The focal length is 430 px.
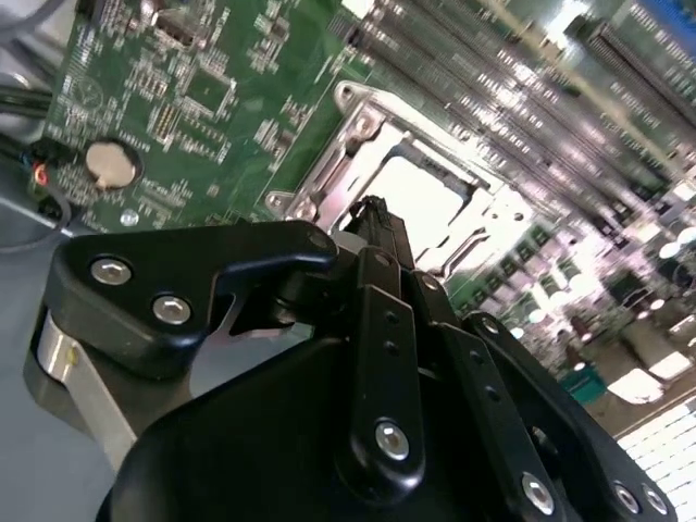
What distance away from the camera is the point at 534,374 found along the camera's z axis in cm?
10.7

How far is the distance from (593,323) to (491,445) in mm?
189

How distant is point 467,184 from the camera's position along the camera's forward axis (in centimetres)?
18.4

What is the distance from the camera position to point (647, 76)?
0.15 metres

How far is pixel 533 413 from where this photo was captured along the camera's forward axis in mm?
100

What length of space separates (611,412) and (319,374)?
0.22m

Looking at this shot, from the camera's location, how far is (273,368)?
0.255 feet

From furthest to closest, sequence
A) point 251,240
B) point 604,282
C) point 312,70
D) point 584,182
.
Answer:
point 604,282 > point 584,182 > point 312,70 > point 251,240

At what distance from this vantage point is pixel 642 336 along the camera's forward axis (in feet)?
0.72

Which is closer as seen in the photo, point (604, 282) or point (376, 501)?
point (376, 501)

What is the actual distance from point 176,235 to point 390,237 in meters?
0.07

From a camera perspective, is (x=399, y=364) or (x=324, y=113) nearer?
(x=399, y=364)

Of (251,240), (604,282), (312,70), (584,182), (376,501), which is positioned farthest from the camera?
(604,282)

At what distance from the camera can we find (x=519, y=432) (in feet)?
0.26

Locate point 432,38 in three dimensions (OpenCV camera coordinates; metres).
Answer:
(0.031, -0.079, 0.154)

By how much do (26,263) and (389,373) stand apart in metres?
0.17

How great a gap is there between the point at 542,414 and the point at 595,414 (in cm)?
17.8

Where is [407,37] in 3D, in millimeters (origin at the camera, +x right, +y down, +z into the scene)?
(22, -79, 154)

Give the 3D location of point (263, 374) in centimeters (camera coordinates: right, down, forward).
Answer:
(-1.4, 2.0, 7.5)

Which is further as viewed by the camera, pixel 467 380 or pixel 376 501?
pixel 467 380

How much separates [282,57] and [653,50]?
0.453ft

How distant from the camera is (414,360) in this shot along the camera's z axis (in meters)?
0.09

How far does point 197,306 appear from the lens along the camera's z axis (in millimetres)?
78
